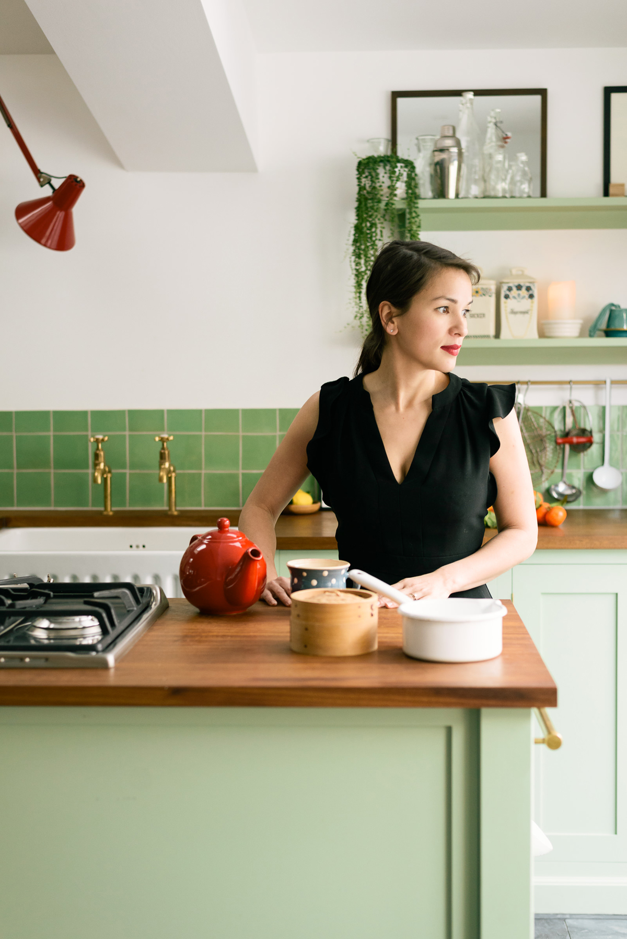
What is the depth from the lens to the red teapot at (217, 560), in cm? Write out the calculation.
Edge pixels: (222, 517), (222, 614)
True size parallel to the image plane ~ 16.1 cm
Size in pixels = 614 - 517 = 97 px
Focal length ~ 780 px
Distance = focal length * true size / size in pixels = 780 * 16.1 / 97 = 129.5 cm
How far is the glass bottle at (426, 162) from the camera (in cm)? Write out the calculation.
Edge pixels: (427, 135), (424, 198)
True size parallel to the image plane ~ 23.1 cm
Size in pixels = sqrt((427 - 424)**2 + (198 - 135)**2) = 63 px
Distance = focal length * true size / size in pixels = 780 * 23.1 / 63 = 286.0 cm
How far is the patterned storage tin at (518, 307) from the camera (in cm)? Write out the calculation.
Edge pixels: (518, 267), (518, 338)
True size parallel to the image plane ~ 26.0 cm
Size in pixels = 338 - 267 = 71 px
Distance = focal length * true size / size in pixels = 780 * 26.0 / 71 = 285.6 cm
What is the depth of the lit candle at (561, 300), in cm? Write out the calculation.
Edge pixels: (561, 281), (561, 319)
True size parallel to the image plane ~ 13.8 cm
Size in pixels = 319 - 281 = 38 px
Distance = focal length * true size / size in pixels = 780 * 13.8 / 38 = 283.3 cm
